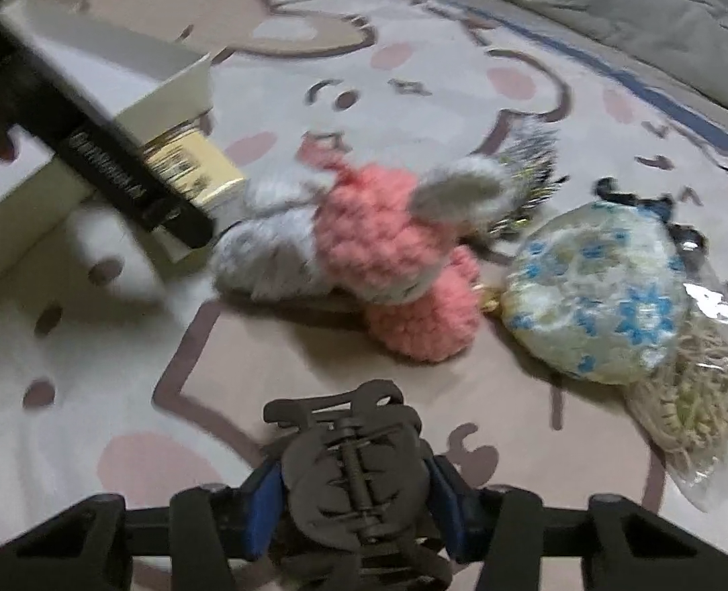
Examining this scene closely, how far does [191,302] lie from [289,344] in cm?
5.7

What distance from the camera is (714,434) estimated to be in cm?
20.3

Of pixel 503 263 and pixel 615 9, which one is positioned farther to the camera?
pixel 615 9

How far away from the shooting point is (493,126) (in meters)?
0.360

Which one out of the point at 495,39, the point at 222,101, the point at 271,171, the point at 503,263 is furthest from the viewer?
the point at 495,39

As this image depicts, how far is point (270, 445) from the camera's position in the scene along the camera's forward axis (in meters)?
0.192

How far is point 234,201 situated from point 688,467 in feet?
0.880

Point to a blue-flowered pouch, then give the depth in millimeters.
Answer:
(598, 294), 221 millimeters

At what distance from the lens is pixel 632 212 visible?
224 mm

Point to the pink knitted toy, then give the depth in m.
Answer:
[389, 253], 0.175 m

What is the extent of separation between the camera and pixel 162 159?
248 millimetres

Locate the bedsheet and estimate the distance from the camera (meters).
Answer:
(14, 415), 0.203 meters

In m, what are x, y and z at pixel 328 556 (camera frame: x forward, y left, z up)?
(0.118, 0.009, -0.067)

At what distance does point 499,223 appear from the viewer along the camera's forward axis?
0.283m

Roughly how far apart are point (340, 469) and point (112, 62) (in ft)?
1.408

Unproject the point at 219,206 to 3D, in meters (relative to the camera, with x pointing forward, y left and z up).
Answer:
(0.240, 0.070, 0.045)

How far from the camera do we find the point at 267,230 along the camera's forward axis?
23.4 cm

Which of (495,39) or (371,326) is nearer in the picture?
(371,326)

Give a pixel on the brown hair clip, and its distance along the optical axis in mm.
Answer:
[349, 475], 124 mm

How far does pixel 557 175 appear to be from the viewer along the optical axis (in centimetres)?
33.9

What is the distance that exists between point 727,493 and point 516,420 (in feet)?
0.436
